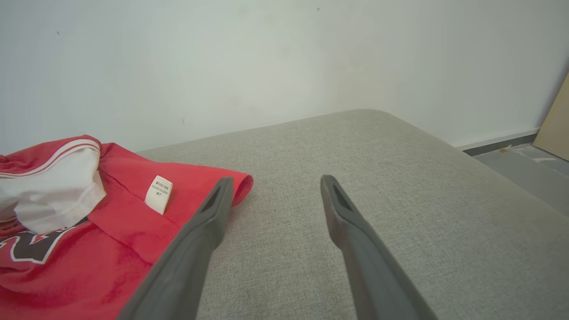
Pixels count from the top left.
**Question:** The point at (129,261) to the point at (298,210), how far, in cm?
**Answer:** 16.7 centimeters

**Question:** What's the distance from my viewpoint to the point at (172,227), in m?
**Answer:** 0.202 meters

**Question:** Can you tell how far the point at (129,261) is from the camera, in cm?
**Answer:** 19.2 centimeters

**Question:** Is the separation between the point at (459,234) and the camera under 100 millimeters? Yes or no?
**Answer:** No

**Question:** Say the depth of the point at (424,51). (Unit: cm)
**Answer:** 60.0 centimeters

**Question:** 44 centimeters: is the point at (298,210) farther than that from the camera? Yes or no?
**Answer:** No

